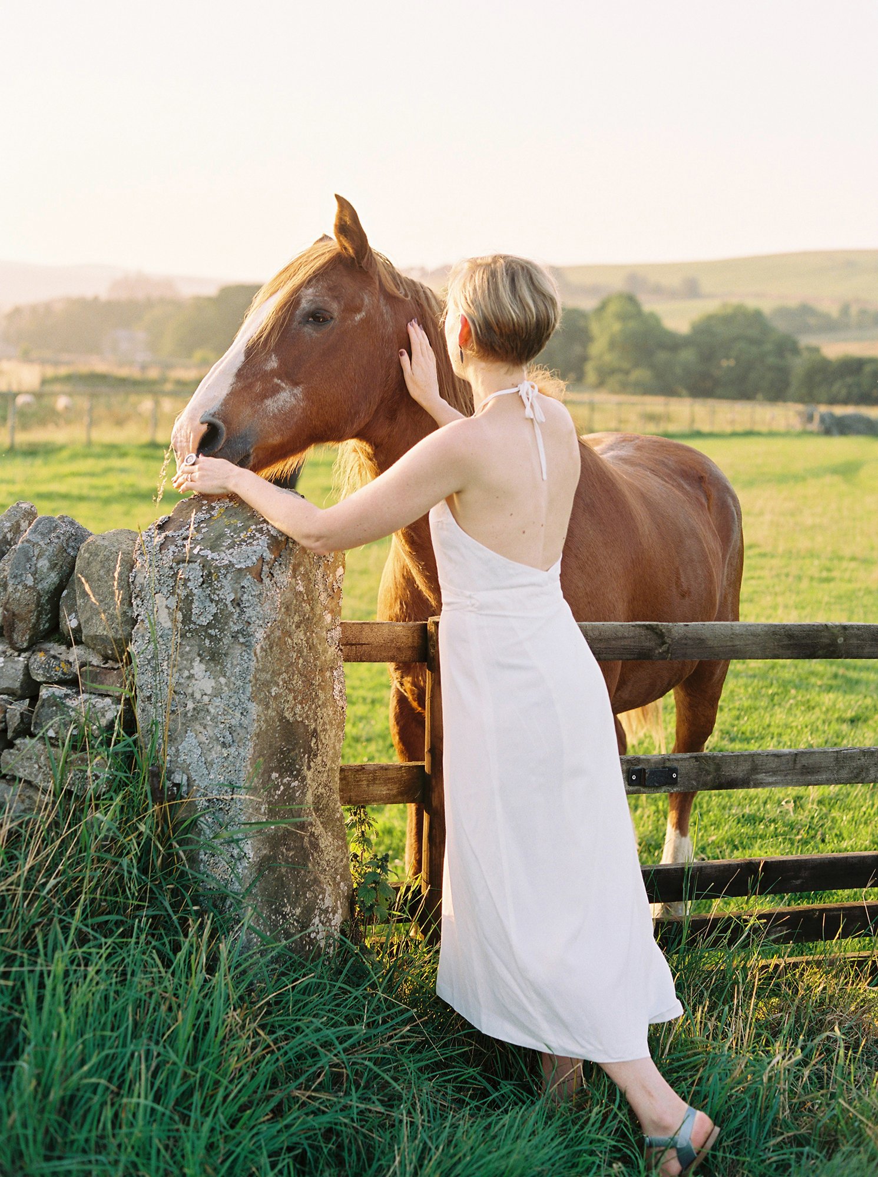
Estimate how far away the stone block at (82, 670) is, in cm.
282.0
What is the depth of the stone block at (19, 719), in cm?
281.4
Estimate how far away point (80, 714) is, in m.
2.72
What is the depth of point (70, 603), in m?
2.85
